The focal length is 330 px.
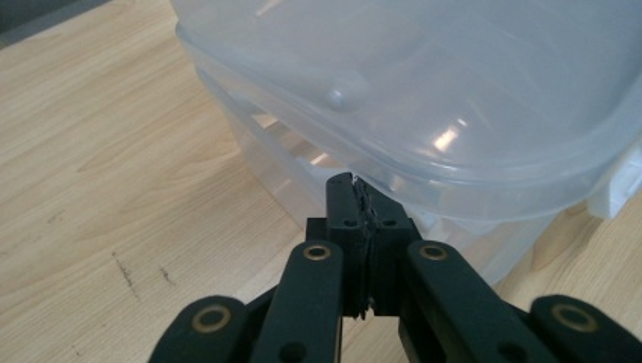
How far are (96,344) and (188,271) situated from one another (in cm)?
6.6

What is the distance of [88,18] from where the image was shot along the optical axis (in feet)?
1.111

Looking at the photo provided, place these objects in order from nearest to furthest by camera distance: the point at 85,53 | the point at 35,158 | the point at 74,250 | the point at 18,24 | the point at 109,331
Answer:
the point at 109,331 < the point at 74,250 < the point at 35,158 < the point at 85,53 < the point at 18,24

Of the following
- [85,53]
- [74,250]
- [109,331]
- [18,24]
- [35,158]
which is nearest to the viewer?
[109,331]

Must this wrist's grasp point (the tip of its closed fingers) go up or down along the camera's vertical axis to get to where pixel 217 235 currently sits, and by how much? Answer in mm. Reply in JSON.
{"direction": "down", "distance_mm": 30}

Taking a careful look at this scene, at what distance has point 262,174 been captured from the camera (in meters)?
0.254

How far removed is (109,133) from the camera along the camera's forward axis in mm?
272

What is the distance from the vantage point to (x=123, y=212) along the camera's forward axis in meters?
0.239

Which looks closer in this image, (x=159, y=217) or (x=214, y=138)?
(x=159, y=217)

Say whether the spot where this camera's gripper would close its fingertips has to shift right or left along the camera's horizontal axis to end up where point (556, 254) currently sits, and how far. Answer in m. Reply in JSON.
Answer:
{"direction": "right", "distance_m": 0.154}

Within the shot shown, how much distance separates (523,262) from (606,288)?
2.09 inches

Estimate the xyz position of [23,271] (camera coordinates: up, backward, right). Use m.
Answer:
(-0.060, -0.219, -0.200)

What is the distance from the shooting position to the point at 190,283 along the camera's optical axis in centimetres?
21.6

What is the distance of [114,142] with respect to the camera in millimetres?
268

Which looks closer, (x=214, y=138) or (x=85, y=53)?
(x=214, y=138)

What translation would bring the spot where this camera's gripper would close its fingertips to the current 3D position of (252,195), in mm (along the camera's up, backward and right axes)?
(-3, -133, -61)

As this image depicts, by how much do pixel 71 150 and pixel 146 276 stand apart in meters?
0.131

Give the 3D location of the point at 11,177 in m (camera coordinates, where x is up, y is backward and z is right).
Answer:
(0.003, -0.252, -0.239)

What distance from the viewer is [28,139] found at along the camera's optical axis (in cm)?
26.8

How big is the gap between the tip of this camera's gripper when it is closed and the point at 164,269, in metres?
0.166

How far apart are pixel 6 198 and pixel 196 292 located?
0.167 m

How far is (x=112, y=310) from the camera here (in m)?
0.208

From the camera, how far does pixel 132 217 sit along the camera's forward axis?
9.36 inches

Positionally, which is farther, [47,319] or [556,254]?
[556,254]

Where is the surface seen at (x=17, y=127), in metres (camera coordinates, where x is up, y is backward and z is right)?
(0.045, -0.274, -0.255)

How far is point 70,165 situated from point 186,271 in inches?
5.35

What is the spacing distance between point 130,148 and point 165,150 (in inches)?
1.13
